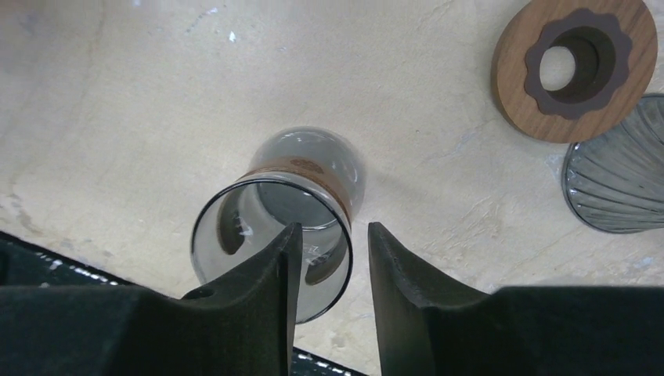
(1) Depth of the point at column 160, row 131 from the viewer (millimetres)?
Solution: 266 mm.
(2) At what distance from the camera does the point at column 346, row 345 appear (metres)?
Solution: 0.316 m.
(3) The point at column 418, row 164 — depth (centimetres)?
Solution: 26.5 cm.
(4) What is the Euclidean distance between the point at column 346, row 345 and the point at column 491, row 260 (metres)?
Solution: 0.151 m.
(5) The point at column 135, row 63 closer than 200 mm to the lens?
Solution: No.
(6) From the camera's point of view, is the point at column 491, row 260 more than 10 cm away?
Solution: Yes.
